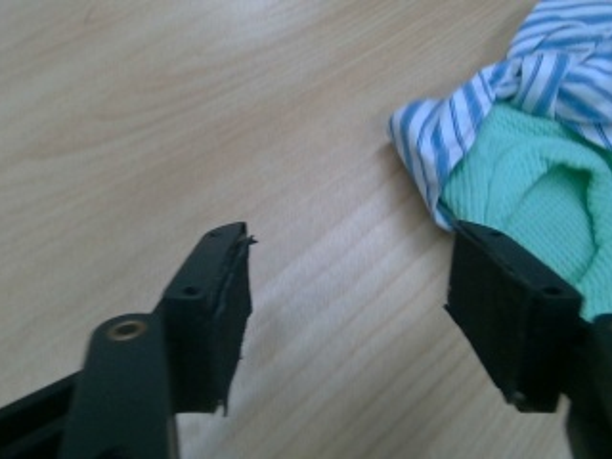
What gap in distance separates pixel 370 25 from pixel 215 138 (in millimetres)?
94

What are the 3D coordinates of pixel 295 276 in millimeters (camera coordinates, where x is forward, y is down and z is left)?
(153, 17, 4)

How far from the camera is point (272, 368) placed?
141 millimetres

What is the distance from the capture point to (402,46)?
19.3 centimetres

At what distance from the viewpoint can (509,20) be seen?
202mm

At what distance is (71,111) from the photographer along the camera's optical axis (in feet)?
0.57

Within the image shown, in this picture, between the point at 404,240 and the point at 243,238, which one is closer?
the point at 243,238

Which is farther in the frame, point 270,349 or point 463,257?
point 270,349

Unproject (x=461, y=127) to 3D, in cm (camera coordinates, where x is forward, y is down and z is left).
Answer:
(14.9, -3.7, -5.6)

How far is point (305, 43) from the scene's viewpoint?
0.631 feet

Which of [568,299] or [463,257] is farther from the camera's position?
[463,257]

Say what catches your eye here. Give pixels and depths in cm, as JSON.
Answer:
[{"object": "striped collar", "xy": [568, 65], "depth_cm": 15.6}]

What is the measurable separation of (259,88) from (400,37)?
73mm

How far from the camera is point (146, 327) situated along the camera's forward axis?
68mm

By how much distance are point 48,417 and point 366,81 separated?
169 mm

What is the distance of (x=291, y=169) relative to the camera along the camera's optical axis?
0.552ft

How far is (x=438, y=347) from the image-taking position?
0.14 meters

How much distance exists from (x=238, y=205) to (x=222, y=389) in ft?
0.31
